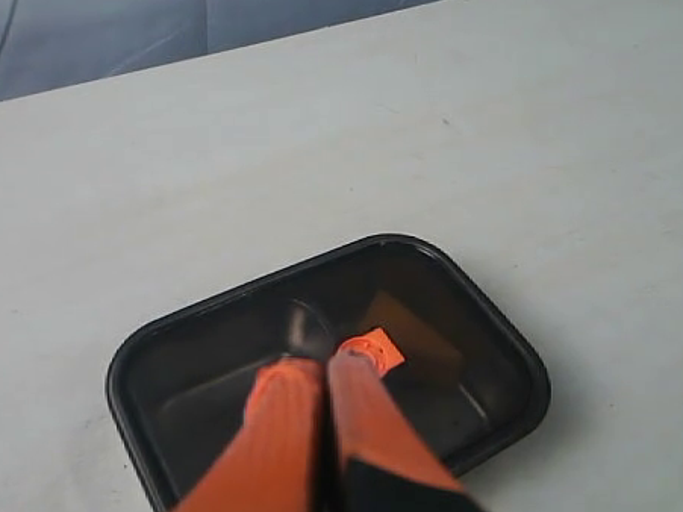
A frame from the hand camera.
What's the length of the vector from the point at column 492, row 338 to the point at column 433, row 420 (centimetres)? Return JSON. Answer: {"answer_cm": 6.5}
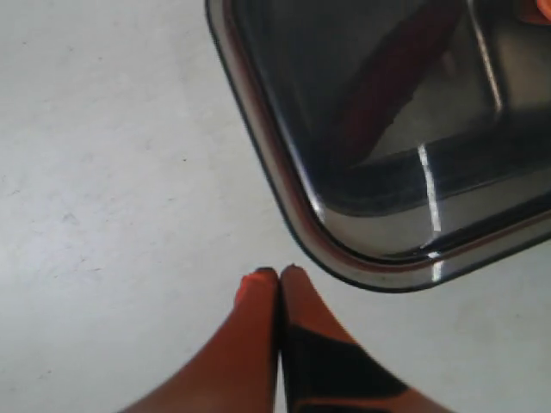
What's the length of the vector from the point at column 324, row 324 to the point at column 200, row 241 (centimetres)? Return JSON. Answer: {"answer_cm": 16.5}
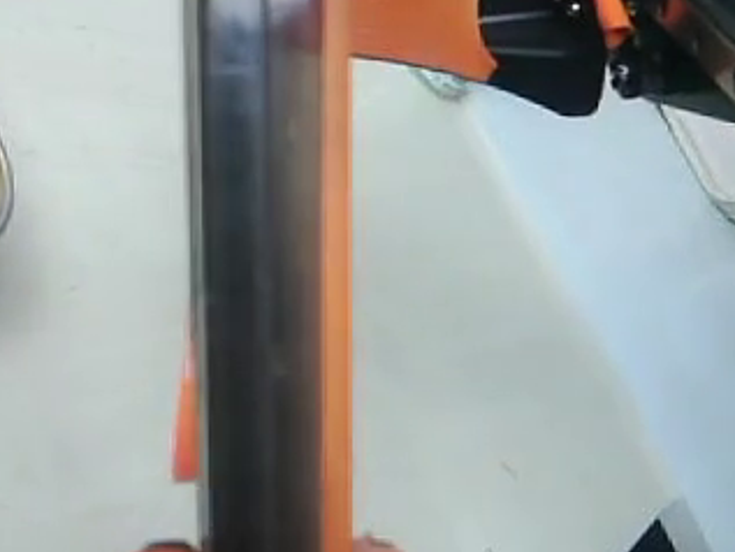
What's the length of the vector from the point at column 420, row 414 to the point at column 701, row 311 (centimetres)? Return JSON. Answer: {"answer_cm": 65.9}
